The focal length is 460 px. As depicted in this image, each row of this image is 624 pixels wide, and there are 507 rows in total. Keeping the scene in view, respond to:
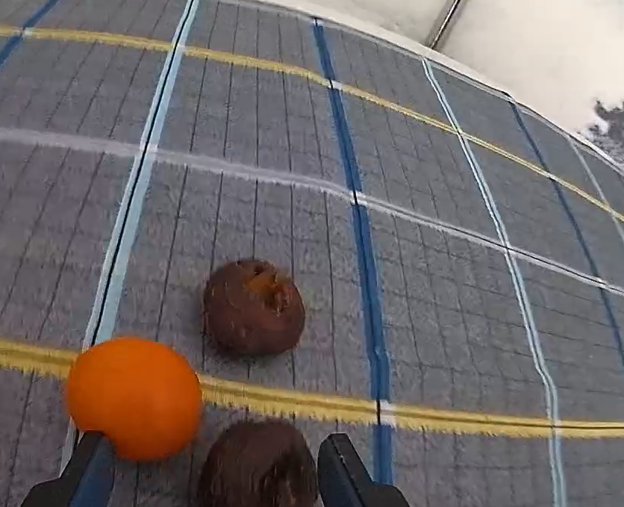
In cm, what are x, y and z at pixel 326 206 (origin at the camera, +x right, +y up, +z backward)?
(0.7, 2.2, -21.8)

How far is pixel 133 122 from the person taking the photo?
0.684ft

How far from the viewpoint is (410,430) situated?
0.537 ft

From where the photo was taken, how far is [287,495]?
11.0 centimetres

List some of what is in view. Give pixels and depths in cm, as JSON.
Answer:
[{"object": "orange", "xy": [134, 397], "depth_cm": 10.4}]

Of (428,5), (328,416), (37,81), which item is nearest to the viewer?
(328,416)

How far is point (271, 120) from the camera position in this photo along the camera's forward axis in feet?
0.81

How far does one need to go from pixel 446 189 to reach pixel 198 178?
15.1 cm

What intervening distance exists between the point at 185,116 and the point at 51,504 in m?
0.20

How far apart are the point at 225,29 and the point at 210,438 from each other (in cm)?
28.1

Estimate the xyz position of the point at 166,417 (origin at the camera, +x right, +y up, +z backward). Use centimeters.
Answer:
(-3.6, -4.1, -10.7)

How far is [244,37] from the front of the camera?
303 millimetres

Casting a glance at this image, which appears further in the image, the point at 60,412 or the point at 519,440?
the point at 519,440

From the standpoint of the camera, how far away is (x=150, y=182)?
188mm

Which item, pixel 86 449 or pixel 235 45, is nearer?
pixel 86 449

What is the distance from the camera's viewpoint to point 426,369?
0.601 ft

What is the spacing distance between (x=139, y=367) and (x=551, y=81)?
0.87 meters

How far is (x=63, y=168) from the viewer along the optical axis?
0.18 meters
